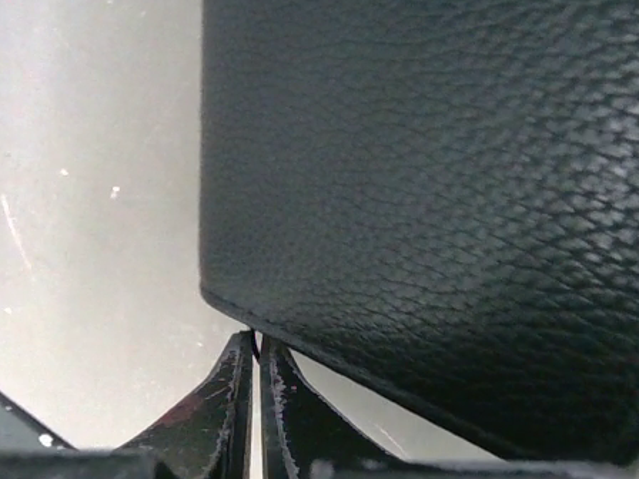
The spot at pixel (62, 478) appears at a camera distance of 3.1 centimetres.
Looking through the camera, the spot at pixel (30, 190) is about 18.1 centimetres away.
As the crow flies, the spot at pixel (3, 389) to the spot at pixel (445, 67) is 20.0 centimetres.
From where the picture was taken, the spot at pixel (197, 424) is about 8.5 centimetres away.
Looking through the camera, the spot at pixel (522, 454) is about 10.8 centimetres away.
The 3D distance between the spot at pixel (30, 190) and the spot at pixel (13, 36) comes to 4.9 centimetres.
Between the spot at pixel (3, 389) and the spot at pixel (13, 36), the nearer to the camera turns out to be the spot at pixel (13, 36).
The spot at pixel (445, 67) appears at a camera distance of 10.8 centimetres.
